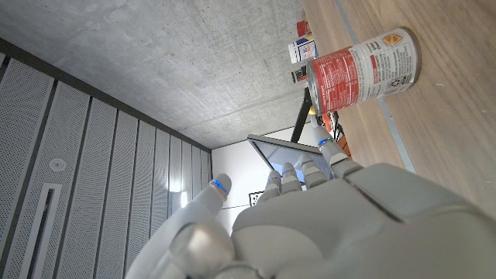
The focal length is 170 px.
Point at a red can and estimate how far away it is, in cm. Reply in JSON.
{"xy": [363, 69], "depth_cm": 18.3}
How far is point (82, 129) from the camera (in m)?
1.213
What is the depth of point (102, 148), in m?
1.310
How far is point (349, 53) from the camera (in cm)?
18.9
